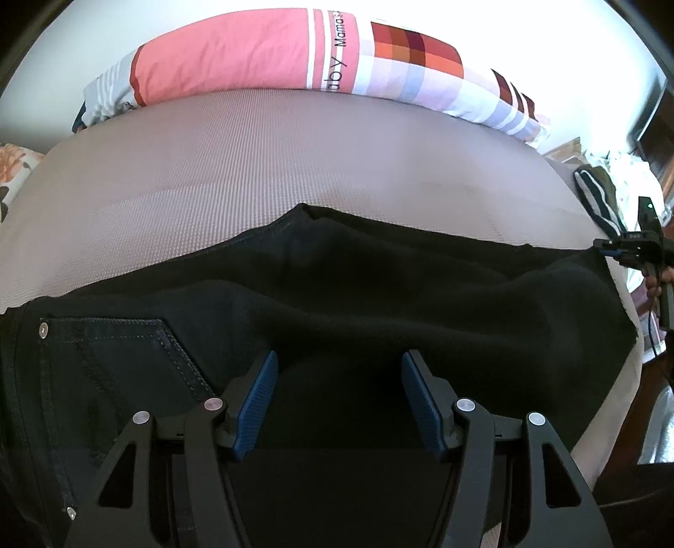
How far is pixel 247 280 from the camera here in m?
0.14

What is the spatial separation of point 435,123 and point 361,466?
1.541 feet

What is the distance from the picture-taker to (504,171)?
325 mm

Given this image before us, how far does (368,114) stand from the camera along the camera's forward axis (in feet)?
1.04

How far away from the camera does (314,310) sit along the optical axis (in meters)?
0.14

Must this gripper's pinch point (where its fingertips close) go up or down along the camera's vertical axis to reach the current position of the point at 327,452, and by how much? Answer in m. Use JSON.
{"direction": "down", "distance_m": 0.039}

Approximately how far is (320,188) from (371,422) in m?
0.18

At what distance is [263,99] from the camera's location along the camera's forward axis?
29.6 cm

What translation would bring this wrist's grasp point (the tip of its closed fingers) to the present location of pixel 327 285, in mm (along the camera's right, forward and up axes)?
(-5, 16, 35)

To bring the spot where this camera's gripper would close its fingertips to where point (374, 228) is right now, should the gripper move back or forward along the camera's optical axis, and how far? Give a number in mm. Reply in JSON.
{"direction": "forward", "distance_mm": 42}

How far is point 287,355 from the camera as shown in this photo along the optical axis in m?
0.12

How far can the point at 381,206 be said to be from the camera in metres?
0.21

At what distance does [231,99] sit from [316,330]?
372 millimetres

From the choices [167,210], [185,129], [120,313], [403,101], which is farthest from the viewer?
[403,101]

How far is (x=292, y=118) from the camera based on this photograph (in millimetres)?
273

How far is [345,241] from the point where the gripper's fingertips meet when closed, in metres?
0.07

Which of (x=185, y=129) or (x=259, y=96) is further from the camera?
(x=259, y=96)

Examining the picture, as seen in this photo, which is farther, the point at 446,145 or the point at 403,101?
the point at 403,101

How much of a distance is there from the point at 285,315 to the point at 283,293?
0.02m

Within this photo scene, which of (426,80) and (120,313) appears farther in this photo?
(426,80)

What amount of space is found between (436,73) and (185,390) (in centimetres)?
51.0

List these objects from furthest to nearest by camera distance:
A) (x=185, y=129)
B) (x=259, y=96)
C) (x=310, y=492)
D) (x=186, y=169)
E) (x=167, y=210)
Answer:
(x=259, y=96) → (x=185, y=129) → (x=186, y=169) → (x=167, y=210) → (x=310, y=492)

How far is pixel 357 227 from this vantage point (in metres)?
0.17

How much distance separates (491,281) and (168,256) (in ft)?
0.76

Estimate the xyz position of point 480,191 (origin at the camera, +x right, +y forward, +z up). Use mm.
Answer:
(176, 268, 115)

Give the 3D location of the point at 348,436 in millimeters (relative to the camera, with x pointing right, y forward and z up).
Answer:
(5, 103, -69)

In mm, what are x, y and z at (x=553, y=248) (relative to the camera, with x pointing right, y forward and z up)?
(289, 253, 50)
